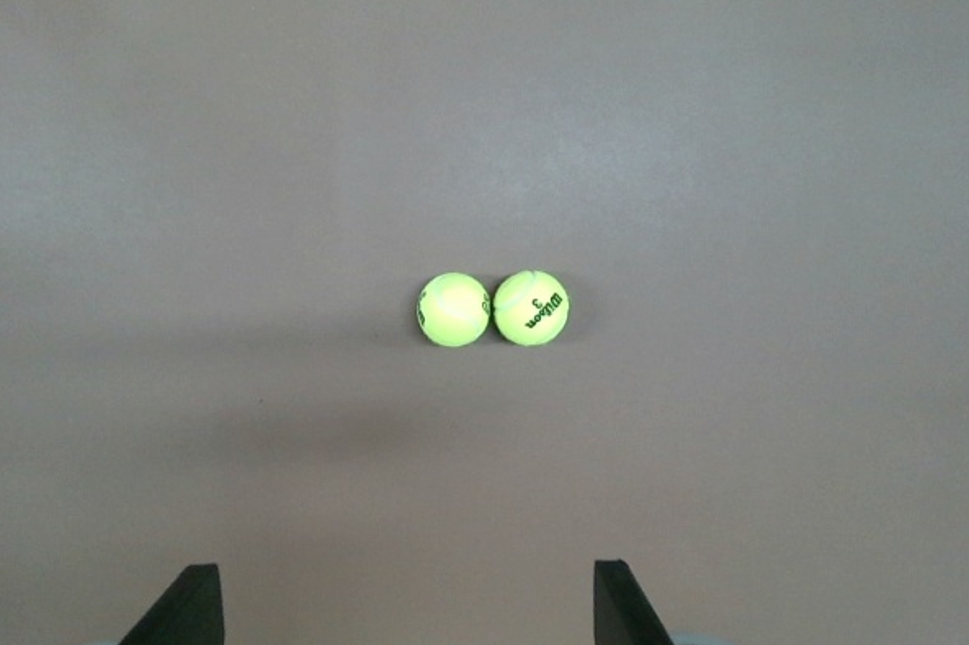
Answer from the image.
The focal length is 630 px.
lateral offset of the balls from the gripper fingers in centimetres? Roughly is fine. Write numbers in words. Right by two centimetres
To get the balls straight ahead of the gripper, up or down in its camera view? Up
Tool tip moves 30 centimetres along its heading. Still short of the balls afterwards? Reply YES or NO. YES
